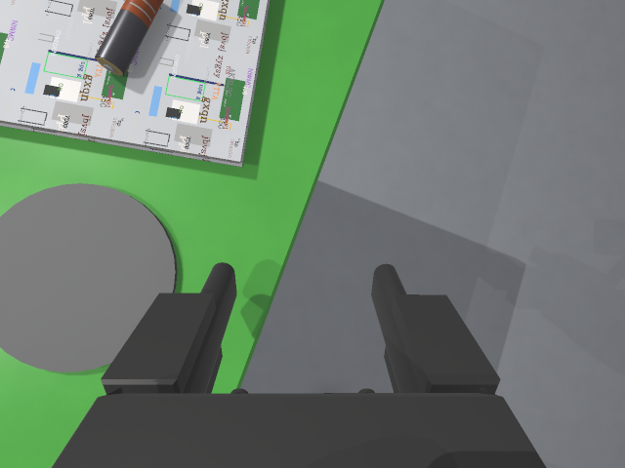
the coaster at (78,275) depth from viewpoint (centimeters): 16.9
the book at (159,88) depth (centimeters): 17.7
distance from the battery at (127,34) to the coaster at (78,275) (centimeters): 12.7
